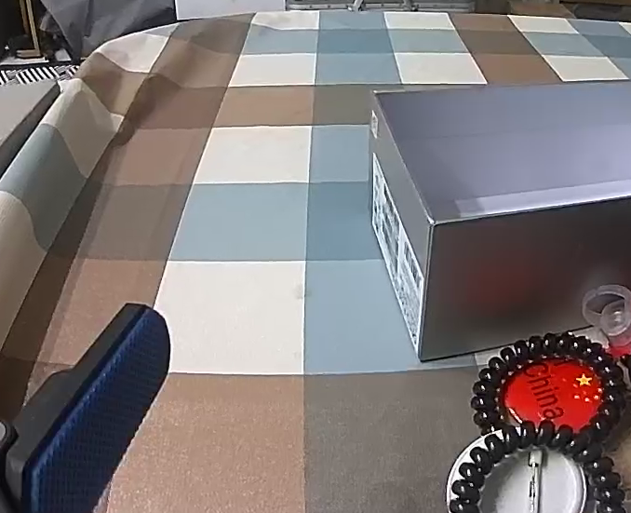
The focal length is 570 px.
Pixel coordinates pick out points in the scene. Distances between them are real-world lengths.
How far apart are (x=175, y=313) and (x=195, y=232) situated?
0.176 ft

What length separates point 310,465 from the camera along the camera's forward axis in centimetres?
17.8

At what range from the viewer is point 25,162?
0.834ft

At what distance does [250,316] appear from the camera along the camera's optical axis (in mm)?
230

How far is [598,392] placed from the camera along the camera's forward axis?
179 millimetres

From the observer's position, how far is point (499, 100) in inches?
9.61

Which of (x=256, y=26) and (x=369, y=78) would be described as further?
(x=256, y=26)

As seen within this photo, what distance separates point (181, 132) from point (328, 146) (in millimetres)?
96

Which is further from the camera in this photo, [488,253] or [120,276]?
[120,276]

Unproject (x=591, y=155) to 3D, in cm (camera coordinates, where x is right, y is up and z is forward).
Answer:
(14.0, 4.9, 26.4)

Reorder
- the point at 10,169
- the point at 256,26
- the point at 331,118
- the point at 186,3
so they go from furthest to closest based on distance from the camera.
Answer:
the point at 186,3
the point at 256,26
the point at 331,118
the point at 10,169

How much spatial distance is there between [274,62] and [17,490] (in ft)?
1.34

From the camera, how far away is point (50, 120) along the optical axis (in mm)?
283

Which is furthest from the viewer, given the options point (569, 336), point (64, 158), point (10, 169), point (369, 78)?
point (369, 78)

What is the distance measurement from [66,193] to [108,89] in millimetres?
107

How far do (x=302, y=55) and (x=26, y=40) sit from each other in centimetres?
168.0

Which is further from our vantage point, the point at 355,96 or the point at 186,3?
the point at 186,3

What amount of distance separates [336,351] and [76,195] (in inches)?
6.75

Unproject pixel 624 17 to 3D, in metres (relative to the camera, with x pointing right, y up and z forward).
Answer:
(1.172, 0.888, 1.812)

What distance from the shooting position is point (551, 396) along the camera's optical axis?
0.602ft

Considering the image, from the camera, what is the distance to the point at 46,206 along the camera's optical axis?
0.861ft

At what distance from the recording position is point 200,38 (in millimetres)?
451

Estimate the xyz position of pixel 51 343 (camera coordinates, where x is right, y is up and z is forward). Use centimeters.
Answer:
(-10.9, -3.9, 21.9)
